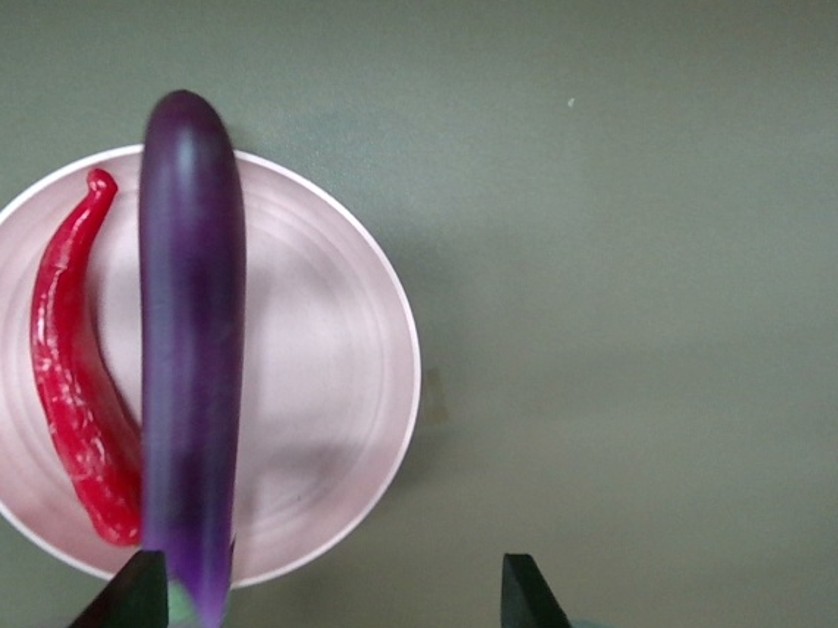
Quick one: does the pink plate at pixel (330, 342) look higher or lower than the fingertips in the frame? Higher.
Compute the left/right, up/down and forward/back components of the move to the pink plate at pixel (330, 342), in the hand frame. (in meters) 0.009 m to the left, then 0.057 m up, then 0.104 m forward.
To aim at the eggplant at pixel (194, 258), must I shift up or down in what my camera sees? Up.
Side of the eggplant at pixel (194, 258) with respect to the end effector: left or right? Left.
